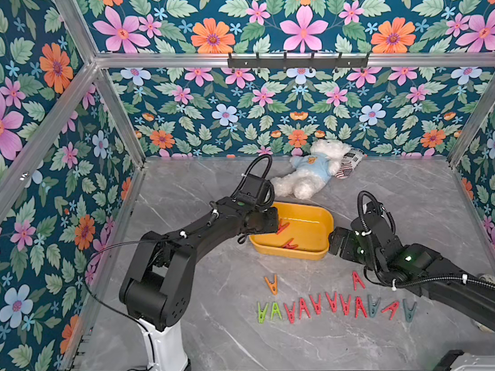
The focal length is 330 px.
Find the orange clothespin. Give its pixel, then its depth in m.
(272, 284), 0.909 m
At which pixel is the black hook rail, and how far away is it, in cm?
(258, 63), 94.1 cm
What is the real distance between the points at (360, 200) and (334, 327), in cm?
39.9
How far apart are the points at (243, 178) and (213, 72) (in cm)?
41.2
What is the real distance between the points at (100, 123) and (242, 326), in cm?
74.7
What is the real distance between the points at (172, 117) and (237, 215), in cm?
60.0
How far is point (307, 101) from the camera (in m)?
1.078
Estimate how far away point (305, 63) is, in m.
0.941
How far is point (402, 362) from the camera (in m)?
0.801
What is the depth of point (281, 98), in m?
1.067
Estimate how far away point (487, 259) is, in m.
0.971
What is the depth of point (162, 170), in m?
1.207
